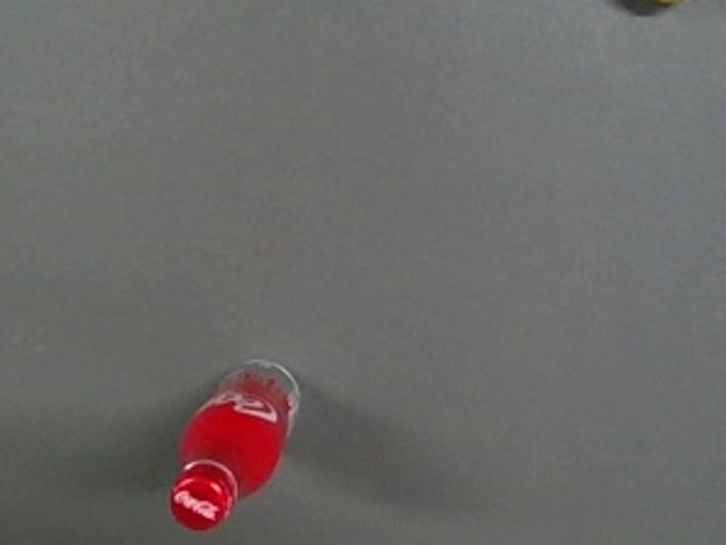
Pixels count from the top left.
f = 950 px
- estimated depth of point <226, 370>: 23.8 inches
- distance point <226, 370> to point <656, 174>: 11.7 inches
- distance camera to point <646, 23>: 22.6 inches
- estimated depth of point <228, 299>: 23.7 inches
